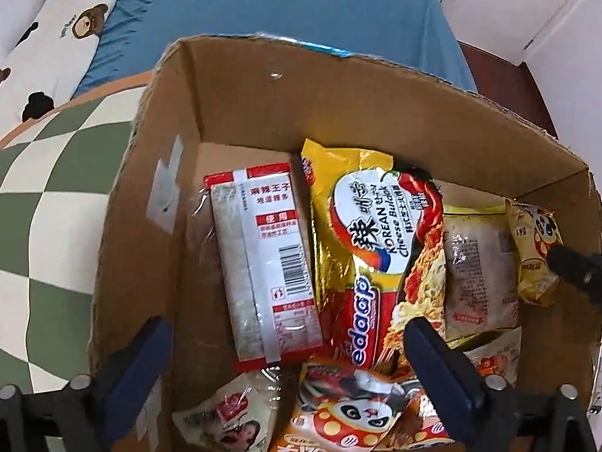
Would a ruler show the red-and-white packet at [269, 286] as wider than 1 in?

Yes.

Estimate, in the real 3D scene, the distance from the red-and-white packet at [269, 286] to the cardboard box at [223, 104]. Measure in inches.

4.6

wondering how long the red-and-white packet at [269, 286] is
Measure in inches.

5.3

